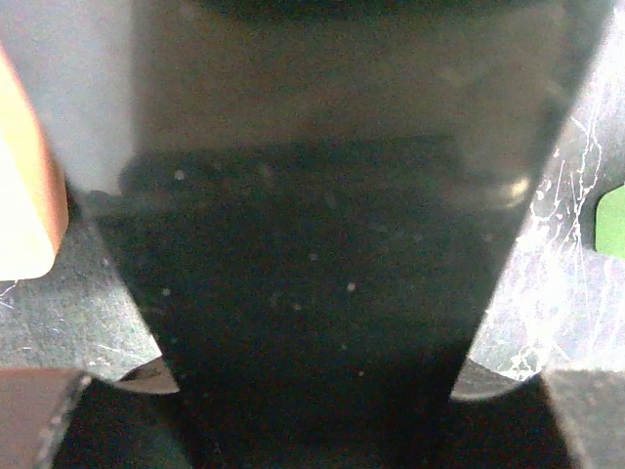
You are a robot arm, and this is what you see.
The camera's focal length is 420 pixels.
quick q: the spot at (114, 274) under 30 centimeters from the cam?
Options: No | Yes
Yes

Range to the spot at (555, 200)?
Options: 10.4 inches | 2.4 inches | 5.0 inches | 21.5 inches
10.4 inches

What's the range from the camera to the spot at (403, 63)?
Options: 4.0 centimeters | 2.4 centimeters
4.0 centimeters

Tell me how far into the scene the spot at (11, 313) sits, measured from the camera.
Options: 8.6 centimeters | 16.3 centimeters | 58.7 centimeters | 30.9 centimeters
16.3 centimeters

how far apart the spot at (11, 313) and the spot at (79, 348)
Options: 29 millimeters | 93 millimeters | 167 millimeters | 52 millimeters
29 millimeters

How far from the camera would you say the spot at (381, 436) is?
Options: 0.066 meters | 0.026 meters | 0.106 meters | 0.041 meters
0.066 meters

